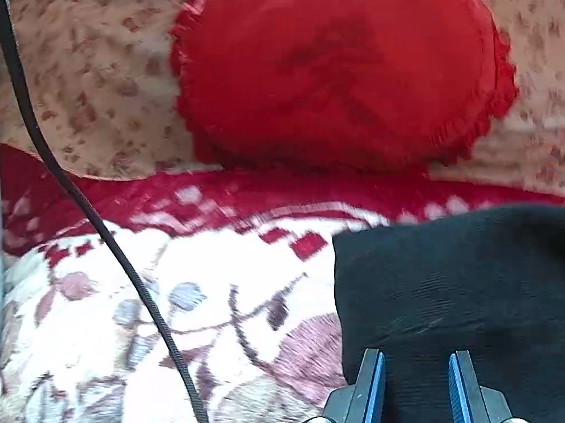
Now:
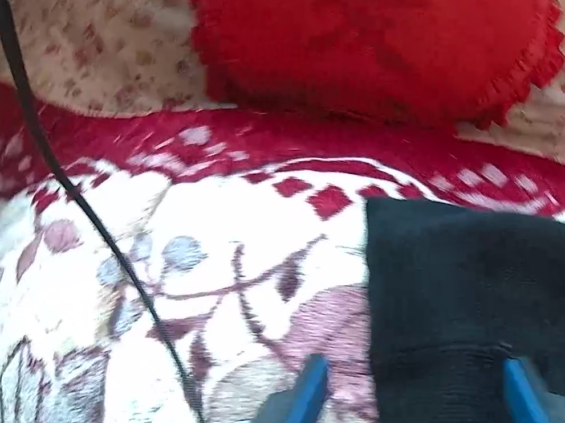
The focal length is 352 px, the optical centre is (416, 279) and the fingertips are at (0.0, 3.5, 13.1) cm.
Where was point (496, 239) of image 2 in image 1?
[448, 244]
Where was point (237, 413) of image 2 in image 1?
out of view
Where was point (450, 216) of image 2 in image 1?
[406, 233]
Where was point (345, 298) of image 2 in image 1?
[325, 324]
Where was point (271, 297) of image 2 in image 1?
[262, 327]
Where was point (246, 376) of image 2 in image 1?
[245, 392]
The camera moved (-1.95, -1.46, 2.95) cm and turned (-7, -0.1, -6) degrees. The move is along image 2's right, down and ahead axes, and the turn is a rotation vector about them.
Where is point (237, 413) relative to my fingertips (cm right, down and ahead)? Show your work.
Same point in image 1: out of view, so can't triangulate
Depth by eye: about 14.0 cm
Right of the camera: about -8.3 cm
Down from the camera: about 6.2 cm
From the fingertips = (right, down, depth) - fingertips = (-8.3, 6.2, 14.0) - (0.0, 3.5, 13.1) = (-8.3, 2.7, 0.9) cm
Would the fingertips close on that exact spot? no
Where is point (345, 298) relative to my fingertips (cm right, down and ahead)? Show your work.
Same point in image 1: (325, 324)
Lens distortion: small
Without the rotation = (325, 324) rotated by (7, 0.1, 6) degrees = (324, 271)
Parallax in y = 271 - 298 = -27 px
Pixels from centre = 271 - 279 = -8 px
Depth = (focal length * move down - pixels from centre * move ahead) / parallax = (352 * (-1.46) - (-8) * 2.95) / (-27) = (-513.92 - (-23.6)) / (-27) = -490.32 / (-27) = 18.2 cm
Right of the camera = (x - centre x) * depth / focal length = (345 - 416) * 18.2 / 352 = -3.7 cm
Down from the camera = (y - centre y) * depth / focal length = (298 - 279) * 18.2 / 352 = 1.0 cm
From the fingertips = (right, down, depth) - fingertips = (-3.7, 1.0, 18.2) - (0.0, 3.5, 13.1) = (-3.7, -2.5, 5.1) cm
Would the fingertips close on that exact spot? no
